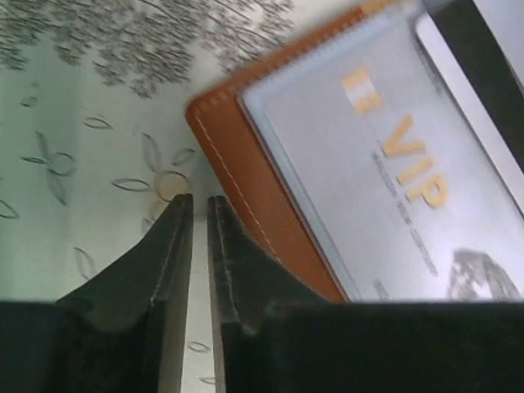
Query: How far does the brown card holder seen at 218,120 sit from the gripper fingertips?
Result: Roughly 25 mm.
